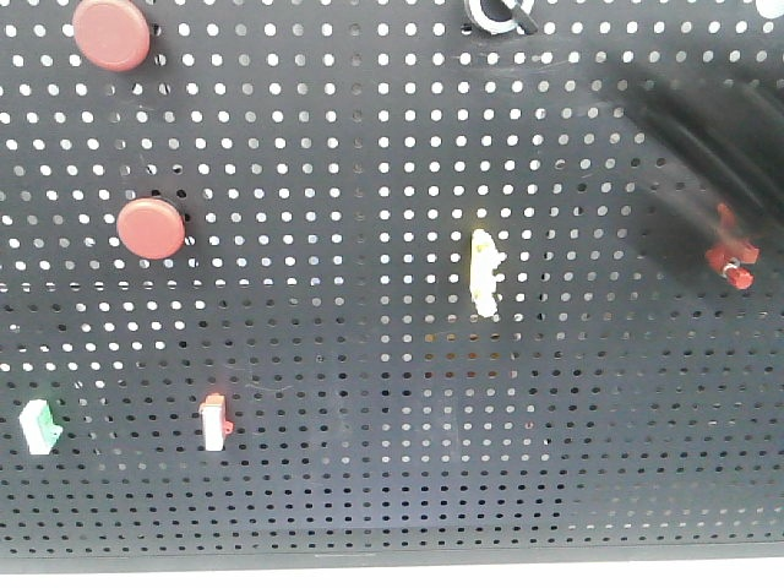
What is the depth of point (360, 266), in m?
0.407
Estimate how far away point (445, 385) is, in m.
0.450
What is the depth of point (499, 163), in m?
0.377
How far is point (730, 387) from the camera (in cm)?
45.8
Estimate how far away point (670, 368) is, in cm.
45.1
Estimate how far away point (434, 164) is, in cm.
37.7
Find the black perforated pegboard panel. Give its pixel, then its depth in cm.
(282, 281), 40.8 cm
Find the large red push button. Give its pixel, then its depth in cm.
(151, 228), 36.4 cm
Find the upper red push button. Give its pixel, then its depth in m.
(113, 34), 0.317 m
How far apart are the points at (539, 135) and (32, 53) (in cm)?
29.8
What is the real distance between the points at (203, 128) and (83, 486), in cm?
31.1
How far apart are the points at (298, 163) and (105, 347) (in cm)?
19.5
